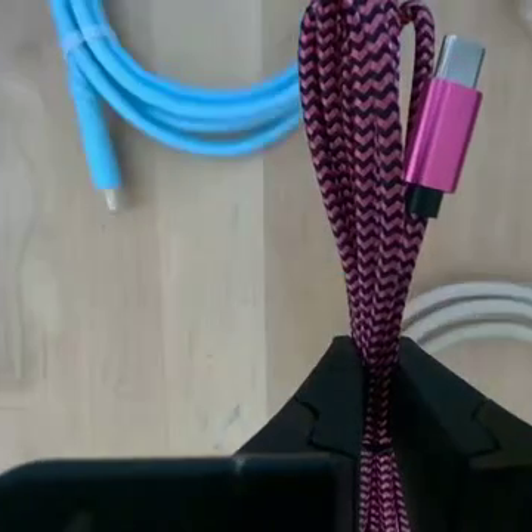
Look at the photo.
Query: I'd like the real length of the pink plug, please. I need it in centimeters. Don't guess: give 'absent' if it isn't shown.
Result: 3.2 cm
